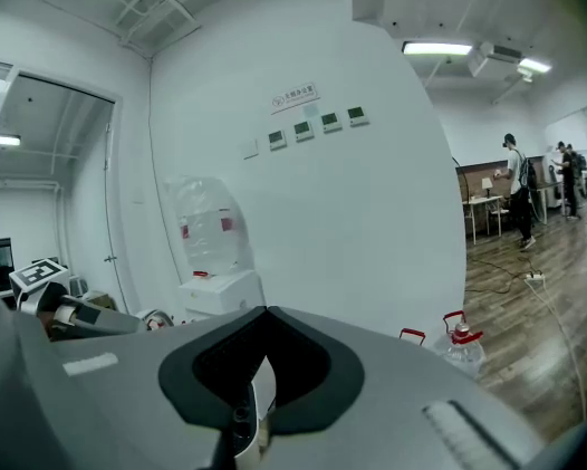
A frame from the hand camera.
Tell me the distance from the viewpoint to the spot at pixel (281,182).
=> 29.2 in
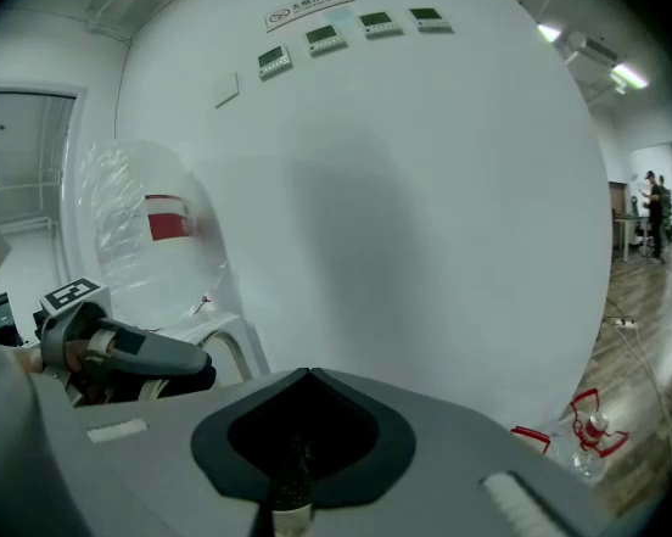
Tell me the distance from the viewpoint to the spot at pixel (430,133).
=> 10.6 in
